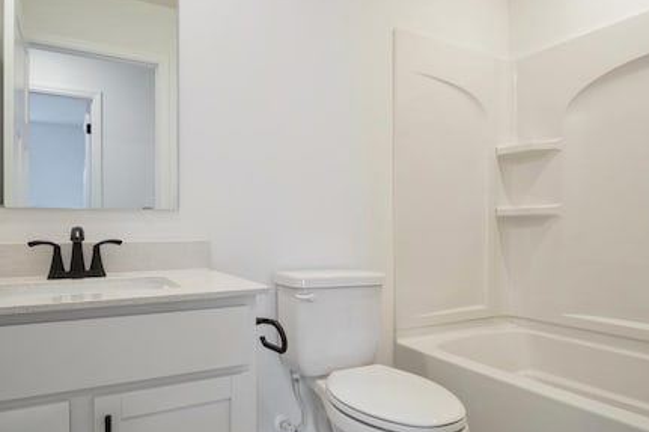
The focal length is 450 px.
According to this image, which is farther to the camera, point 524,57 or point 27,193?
point 524,57

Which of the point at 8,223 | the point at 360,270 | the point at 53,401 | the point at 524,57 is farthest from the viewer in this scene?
the point at 524,57

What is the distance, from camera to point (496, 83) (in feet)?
8.17

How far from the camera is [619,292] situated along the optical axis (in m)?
2.02

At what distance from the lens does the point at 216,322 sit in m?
1.16

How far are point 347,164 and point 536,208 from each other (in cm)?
105

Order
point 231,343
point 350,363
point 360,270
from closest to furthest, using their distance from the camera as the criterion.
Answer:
point 231,343, point 350,363, point 360,270

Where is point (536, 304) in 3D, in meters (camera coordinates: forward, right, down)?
(2.35, 1.11, 0.46)

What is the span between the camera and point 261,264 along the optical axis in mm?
1810

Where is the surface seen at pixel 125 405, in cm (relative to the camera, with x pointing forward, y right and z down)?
(104, -46, 44)

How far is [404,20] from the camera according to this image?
2.20 meters

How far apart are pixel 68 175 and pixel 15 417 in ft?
2.71

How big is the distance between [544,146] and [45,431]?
90.8 inches

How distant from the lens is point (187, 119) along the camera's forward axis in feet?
5.46

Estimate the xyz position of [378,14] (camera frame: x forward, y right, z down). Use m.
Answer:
(2.12, 0.26, -0.96)

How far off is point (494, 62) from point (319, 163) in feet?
4.13

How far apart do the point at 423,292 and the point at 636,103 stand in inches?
50.0

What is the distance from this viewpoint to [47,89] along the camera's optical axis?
149cm

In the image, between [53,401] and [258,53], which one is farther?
[258,53]

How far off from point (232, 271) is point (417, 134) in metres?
1.13

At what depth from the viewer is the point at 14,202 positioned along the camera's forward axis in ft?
4.67

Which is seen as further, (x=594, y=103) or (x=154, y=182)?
(x=594, y=103)

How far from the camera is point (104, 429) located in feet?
3.34
